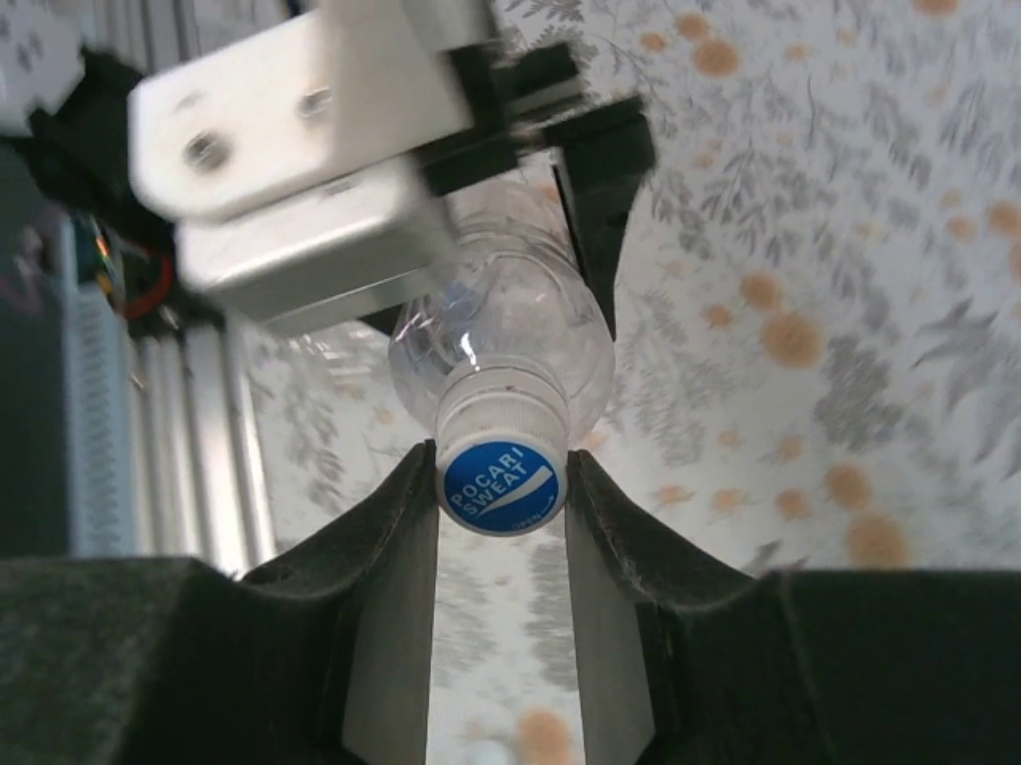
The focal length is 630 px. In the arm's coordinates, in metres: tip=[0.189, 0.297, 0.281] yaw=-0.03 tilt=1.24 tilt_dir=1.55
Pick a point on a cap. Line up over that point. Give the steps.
Cap: at (501, 486)
Where the gripper would land: (506, 460)
Gap right in the picture ≈ -0.001 m
Gap up in the picture ≈ -0.013 m
Picture right, in the arm's axes = (cos(yaw), sin(yaw)) = (cos(-0.03), sin(-0.03)) = (1.000, -0.030)
Picture up, in the arm's axes = (-sin(yaw), cos(yaw)) = (0.030, 1.000)
Move = gap right × picture right + gap up × picture up = -0.001 × (1.000, -0.030) + (-0.013) × (0.030, 1.000) = (-0.001, -0.013) m
New position = tip + move = (0.189, 0.297) + (-0.001, -0.013) = (0.188, 0.284) m
Distance to move = √((-0.001)² + (-0.013)²) = 0.013 m
Lined up to begin with (within 0.02 m)? 0.013 < 0.02, so yes
